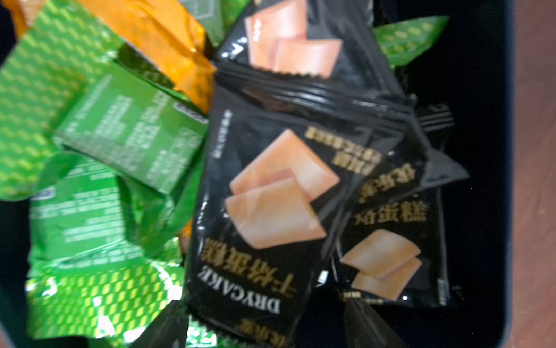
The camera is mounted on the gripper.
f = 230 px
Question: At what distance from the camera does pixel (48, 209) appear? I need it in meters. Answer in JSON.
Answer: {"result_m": 0.09}

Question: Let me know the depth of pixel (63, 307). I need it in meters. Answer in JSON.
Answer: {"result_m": 0.10}

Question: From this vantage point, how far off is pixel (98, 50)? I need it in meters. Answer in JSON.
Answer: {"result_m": 0.09}

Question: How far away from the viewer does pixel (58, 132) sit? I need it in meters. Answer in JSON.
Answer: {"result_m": 0.08}

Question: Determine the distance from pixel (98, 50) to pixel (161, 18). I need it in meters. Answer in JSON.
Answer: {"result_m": 0.03}

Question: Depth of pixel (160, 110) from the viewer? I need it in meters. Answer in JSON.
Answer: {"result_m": 0.09}

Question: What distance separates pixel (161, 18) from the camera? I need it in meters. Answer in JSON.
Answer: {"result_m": 0.08}

